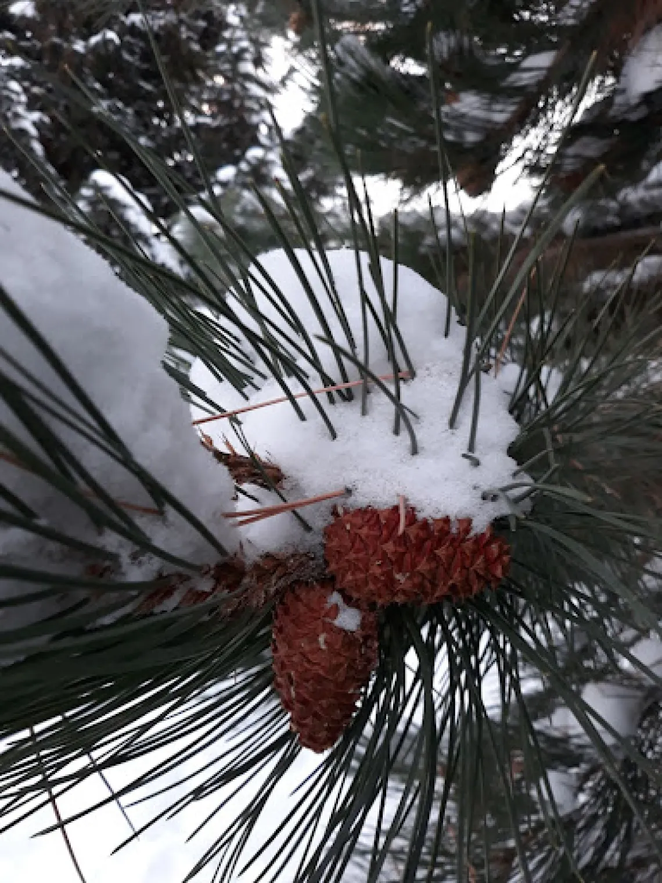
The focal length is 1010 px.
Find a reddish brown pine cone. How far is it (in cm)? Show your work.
Location: (412, 557)
Edge pixels: (325, 550), (508, 564)
Size in the image = sqrt((508 - 325)**2 + (564 - 550)**2) = 184 px
Actual size ~ 7.0 cm
Distance from the camera = focal length * actual size / size in the image = 1010 * 7.0 / 184 = 38.4 cm
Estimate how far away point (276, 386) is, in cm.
44.3
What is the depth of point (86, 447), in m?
0.319
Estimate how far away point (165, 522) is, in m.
0.341
